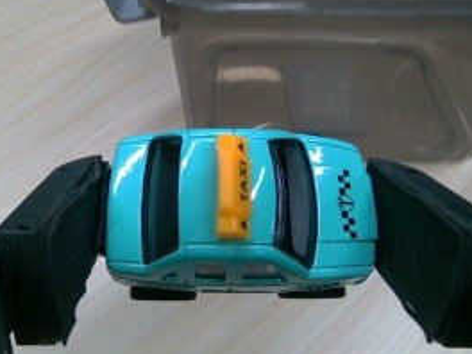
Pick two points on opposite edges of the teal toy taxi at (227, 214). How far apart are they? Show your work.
Real size ~ 6.0 cm
Endpoints: (108, 214), (374, 214)
Apparent size = 374 - 108 = 266 px
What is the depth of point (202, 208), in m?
0.081
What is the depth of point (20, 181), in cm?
25.4
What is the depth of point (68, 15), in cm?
35.4
